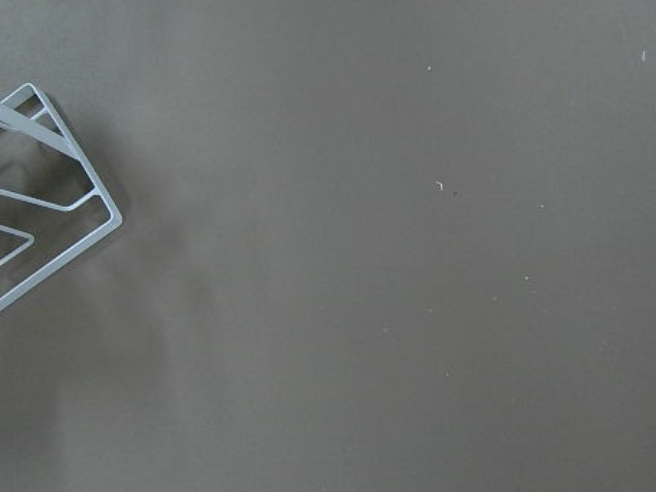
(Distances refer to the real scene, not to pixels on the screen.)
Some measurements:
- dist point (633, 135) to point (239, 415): 323 millimeters
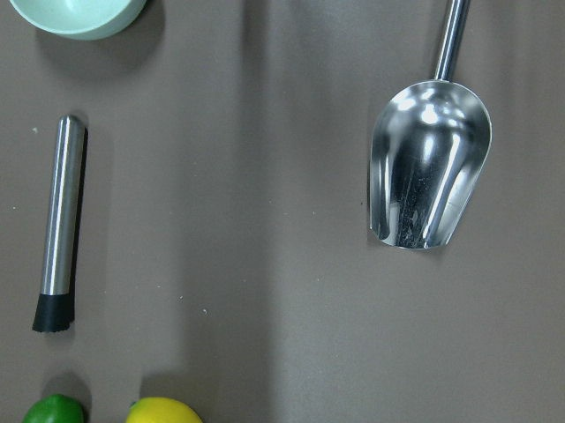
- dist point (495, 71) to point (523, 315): 224 millimeters
